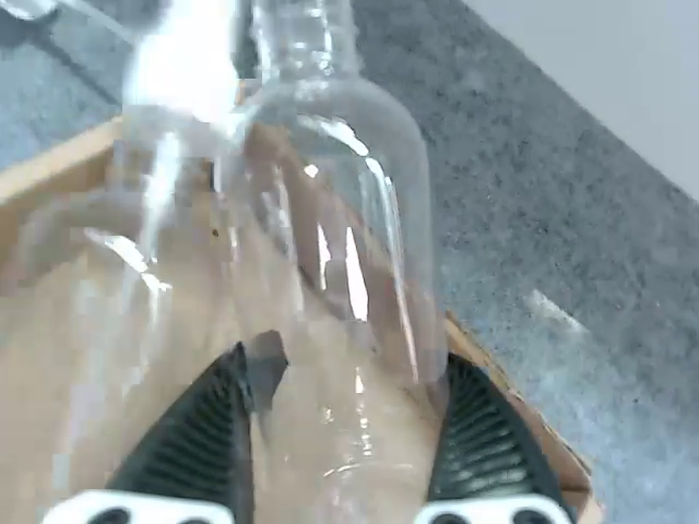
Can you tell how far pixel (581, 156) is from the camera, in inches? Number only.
8.8

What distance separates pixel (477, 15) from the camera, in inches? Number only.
9.0

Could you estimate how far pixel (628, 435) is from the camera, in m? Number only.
0.189

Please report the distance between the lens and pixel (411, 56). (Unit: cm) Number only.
21.0

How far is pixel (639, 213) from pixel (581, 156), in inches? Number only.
1.4

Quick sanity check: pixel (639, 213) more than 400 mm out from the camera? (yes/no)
no

